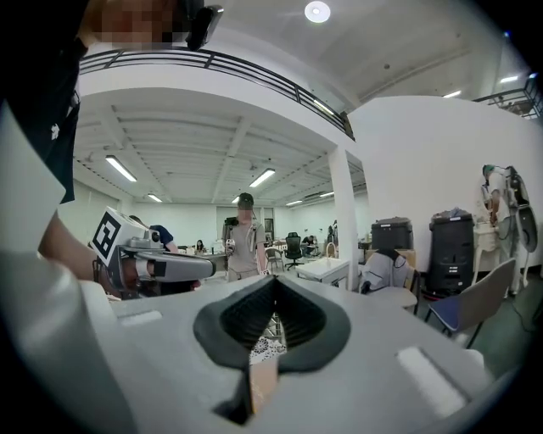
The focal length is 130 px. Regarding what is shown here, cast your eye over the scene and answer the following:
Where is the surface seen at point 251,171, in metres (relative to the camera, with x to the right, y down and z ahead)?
(-0.644, -1.071, 3.258)

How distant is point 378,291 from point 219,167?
351.2cm

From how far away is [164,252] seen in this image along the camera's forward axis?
0.174 meters

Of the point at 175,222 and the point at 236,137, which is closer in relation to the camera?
the point at 236,137

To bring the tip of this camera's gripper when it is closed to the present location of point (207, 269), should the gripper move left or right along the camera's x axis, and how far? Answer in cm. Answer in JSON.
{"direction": "left", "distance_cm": 8.5}

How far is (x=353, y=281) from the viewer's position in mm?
1640

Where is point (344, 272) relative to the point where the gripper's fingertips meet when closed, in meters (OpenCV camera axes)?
(1.001, 0.820, 1.517)

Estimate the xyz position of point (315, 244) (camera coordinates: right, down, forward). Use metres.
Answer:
(1.602, 1.326, 5.035)

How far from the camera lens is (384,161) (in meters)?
1.929

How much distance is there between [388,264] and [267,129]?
234.9 centimetres

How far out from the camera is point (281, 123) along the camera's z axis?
142.6cm

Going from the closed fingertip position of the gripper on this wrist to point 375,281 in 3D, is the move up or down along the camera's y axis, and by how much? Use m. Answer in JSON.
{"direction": "down", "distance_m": 0.605}

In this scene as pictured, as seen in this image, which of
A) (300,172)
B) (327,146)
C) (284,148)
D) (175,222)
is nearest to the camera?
(327,146)

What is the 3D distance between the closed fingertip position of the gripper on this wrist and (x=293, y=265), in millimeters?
4247

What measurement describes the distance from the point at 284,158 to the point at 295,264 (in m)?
3.140

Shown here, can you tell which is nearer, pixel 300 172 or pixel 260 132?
pixel 260 132

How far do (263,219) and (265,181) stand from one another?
1683 mm

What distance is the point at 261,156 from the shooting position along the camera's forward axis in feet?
8.540

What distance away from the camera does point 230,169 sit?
298.1 cm

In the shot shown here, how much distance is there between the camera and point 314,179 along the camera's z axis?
159.92 inches

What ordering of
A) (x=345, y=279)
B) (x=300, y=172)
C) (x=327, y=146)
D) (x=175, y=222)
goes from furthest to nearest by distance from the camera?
(x=175, y=222)
(x=300, y=172)
(x=327, y=146)
(x=345, y=279)

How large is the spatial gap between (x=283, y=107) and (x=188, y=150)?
73.51 inches

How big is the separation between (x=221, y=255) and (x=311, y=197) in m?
3.789

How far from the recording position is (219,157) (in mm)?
2411

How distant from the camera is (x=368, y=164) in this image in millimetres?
2219

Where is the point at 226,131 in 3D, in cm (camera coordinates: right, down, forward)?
(-78.3, -126.3, 174.6)
